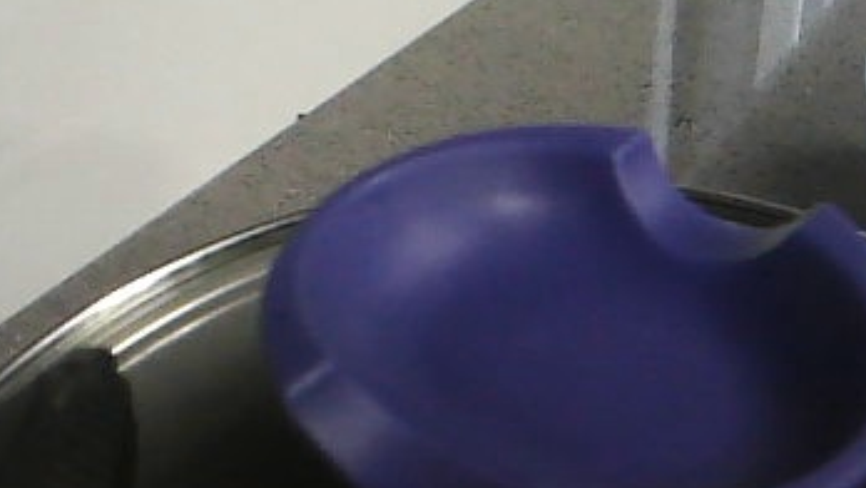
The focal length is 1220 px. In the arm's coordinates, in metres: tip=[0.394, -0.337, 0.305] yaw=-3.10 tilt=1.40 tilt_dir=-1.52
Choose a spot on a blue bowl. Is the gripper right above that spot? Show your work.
Blue bowl: at (568, 367)
Where the gripper would land: (534, 452)
Offset right in the picture ≈ 0.003 m
Offset up in the picture ≈ 0.012 m
Picture right, in the arm's axes = (cos(yaw), sin(yaw)) = (cos(-3.10), sin(-3.10)) = (-0.999, -0.042)
Picture up, in the arm's axes = (-sin(yaw), cos(yaw)) = (0.042, -0.999)
Move = offset right × picture right + offset up × picture up = 0.003 × (-0.999, -0.042) + 0.012 × (0.042, -0.999) = (-0.002, -0.012) m
New position = tip + move = (0.394, -0.337) + (-0.002, -0.012) = (0.392, -0.349) m
Length of the move = √((-0.002)² + (-0.012)²) = 0.012 m
Lined up (within 0.02 m)? 0.012 < 0.02, so yes
